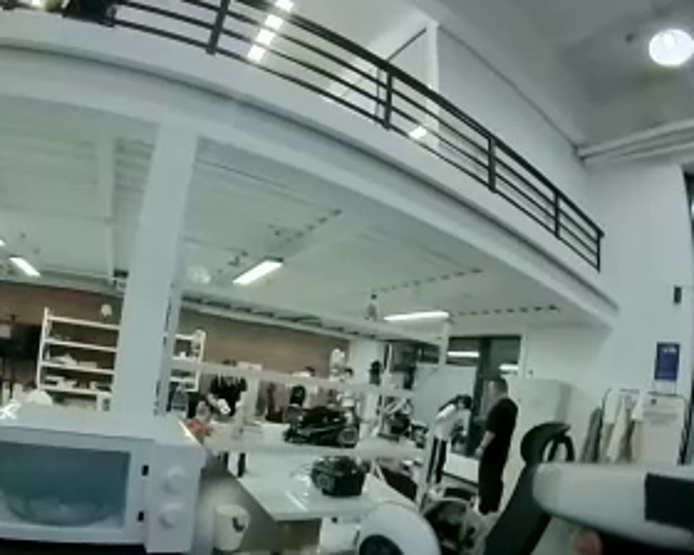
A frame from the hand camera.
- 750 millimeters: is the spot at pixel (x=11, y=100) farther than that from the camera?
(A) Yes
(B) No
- A
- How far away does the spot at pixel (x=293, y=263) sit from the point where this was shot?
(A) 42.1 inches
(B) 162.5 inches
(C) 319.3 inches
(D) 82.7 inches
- B
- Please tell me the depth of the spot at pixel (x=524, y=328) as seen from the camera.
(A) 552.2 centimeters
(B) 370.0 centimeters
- A
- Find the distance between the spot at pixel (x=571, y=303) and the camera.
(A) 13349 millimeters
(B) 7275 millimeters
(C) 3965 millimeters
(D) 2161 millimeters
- C
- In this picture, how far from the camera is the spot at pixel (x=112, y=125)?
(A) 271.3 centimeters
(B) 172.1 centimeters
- B
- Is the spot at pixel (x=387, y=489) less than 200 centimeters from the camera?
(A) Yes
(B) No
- B
